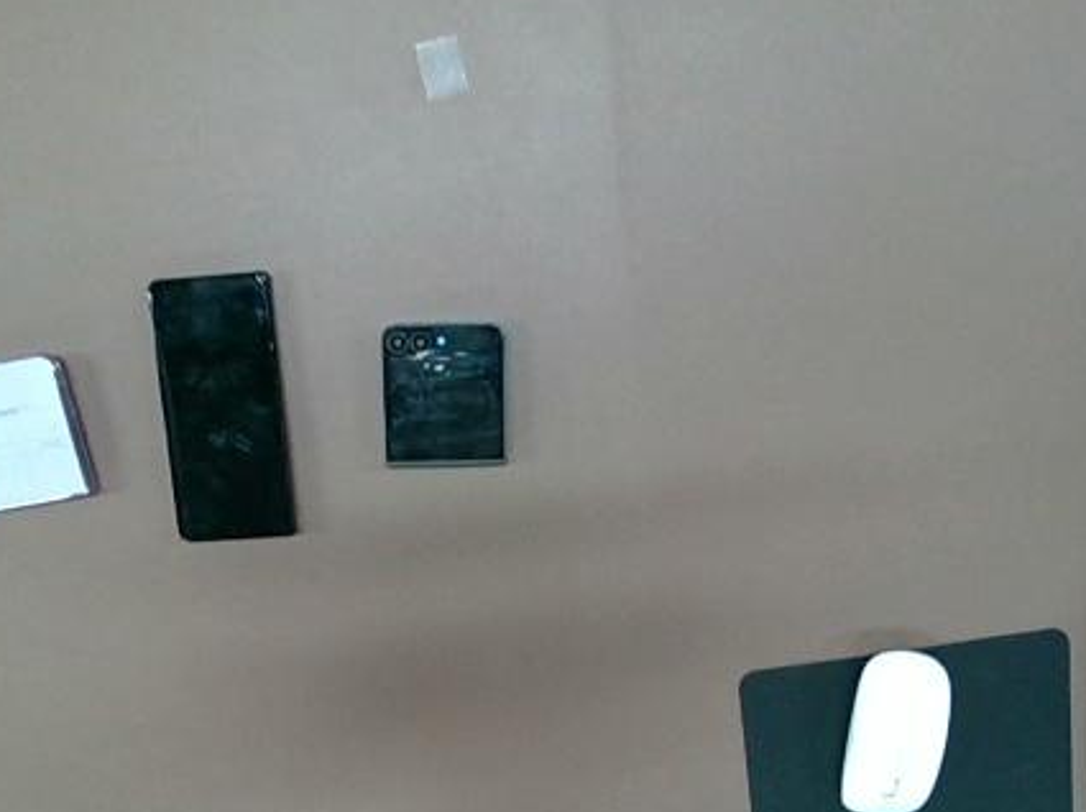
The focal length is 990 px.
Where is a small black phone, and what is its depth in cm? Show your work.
Pixel: (215, 323)
Edges: (209, 278), (236, 537)
Size in the image = √((236 − 209)² + (537 − 278)²) = 260 px
True size ≈ 15.4 cm
Distance = focal length × true size / size in the image = 990 × 15.4 / 260 = 58.6 cm
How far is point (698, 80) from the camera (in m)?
0.544
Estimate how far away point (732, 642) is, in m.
0.622
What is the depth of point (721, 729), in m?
0.635
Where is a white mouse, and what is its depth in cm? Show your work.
Pixel: (903, 695)
Edges: (852, 727), (943, 742)
Size in the image = √((943 − 852)² + (742 − 727)²) = 92 px
True size ≈ 5.7 cm
Distance = focal length × true size / size in the image = 990 × 5.7 / 92 = 61.3 cm
